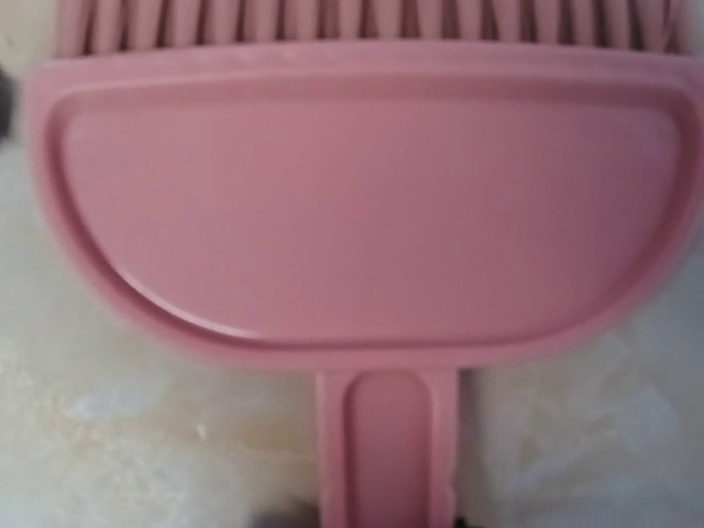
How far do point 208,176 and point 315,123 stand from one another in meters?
0.019

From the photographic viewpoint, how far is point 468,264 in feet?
0.288

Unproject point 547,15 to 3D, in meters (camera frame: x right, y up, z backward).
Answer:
(0.035, 0.043, -0.089)

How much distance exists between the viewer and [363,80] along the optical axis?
0.085m

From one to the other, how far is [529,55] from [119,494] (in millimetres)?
103

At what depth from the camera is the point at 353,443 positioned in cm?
8.9

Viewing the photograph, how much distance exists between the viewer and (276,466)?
0.306ft

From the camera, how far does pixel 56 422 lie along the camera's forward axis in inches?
3.63

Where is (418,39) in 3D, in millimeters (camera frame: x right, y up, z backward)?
(12, 37, -89)

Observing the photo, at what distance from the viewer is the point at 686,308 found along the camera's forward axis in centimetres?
9.5

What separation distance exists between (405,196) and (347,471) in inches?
1.82

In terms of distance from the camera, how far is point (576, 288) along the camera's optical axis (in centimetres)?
8.9

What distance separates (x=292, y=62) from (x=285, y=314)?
0.039m

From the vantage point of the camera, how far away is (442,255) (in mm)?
88

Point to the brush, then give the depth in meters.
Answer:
[363,209], 0.087 meters
